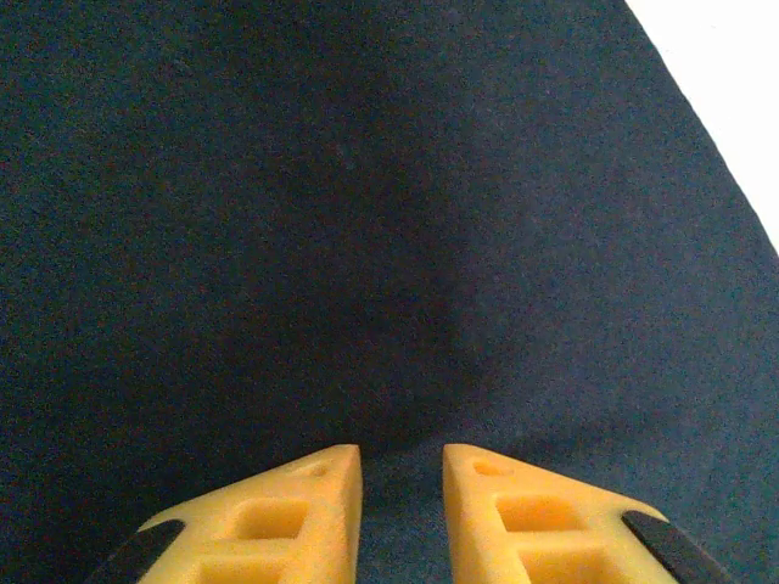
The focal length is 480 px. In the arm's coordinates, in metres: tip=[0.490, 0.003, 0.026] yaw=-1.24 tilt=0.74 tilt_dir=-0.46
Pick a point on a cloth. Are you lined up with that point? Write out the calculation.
Cloth: pixel (398, 230)
Going straight down, the gripper lands at: (387, 458)
Gap right in the picture ≈ 0.003 m
Gap up in the picture ≈ 0.048 m
Picture right, in the arm's axes = (cos(yaw), sin(yaw)) = (cos(-1.24), sin(-1.24)) = (0.325, -0.946)
Picture up, in the arm's axes = (-sin(yaw), cos(yaw)) = (0.946, 0.325)
Move = gap right × picture right + gap up × picture up = 0.003 × (0.325, -0.946) + 0.048 × (0.946, 0.325) = (0.046, 0.013) m
Goal = tip + move = (0.490, 0.003) + (0.046, 0.013) = (0.536, 0.016) m
Length of the move = √(0.046² + 0.013²) = 0.048 m
Lined up (within 0.02 m)? 0.048 ≥ 0.02, so no
